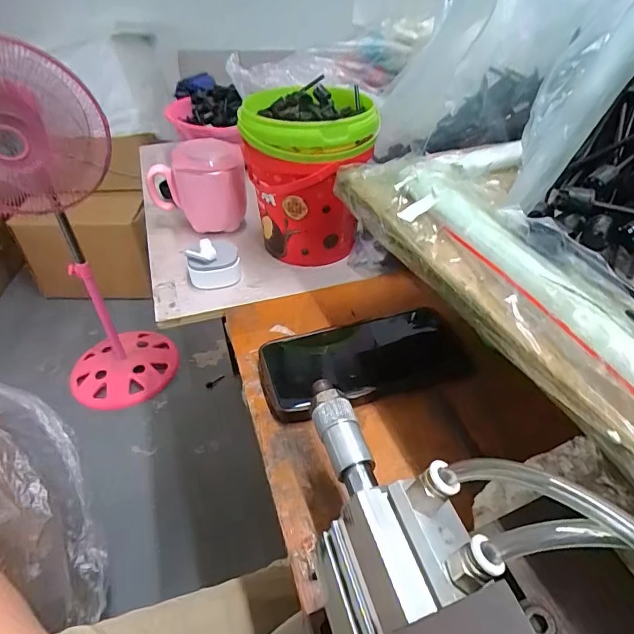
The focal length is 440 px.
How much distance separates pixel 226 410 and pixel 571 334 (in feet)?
3.696

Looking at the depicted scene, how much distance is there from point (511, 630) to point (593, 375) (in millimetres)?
96

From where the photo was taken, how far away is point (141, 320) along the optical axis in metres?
1.670

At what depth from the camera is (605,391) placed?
170mm

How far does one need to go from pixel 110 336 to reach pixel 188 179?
1029 mm

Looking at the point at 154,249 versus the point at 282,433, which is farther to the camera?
the point at 154,249

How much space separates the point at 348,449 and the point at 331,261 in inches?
11.43

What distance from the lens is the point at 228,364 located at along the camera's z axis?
4.342 ft

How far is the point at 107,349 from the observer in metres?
1.365

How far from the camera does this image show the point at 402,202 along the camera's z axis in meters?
0.294

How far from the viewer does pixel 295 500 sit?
0.286 meters

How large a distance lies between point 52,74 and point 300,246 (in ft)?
2.173

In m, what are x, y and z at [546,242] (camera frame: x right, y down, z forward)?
(0.117, -0.038, 0.225)

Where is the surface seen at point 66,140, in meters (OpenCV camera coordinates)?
(-0.523, -0.367, 0.923)

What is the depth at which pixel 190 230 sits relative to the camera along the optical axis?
1.801ft

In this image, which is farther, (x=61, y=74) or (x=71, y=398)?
(x=71, y=398)

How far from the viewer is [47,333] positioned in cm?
162.1

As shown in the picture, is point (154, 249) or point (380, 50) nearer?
point (154, 249)

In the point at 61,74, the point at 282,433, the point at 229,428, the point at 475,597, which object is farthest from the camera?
the point at 229,428

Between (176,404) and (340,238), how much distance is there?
0.944 metres

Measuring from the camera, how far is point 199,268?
447 millimetres

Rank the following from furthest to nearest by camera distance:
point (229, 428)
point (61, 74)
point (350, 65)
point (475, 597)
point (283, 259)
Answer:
point (229, 428), point (61, 74), point (350, 65), point (283, 259), point (475, 597)

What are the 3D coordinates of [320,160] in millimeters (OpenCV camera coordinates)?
(3, -141, 399)
